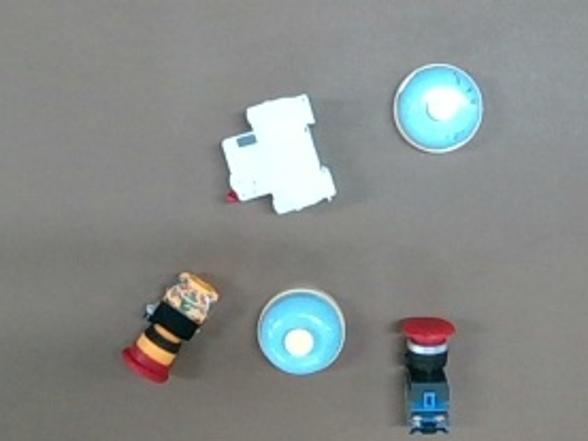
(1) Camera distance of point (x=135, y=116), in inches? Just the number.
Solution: 24.1
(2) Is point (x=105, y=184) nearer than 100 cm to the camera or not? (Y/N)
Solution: Y
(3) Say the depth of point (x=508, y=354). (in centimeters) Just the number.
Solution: 61.3
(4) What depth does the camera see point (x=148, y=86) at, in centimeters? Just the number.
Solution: 61.0
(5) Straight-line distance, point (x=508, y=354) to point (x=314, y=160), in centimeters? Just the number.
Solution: 20.8
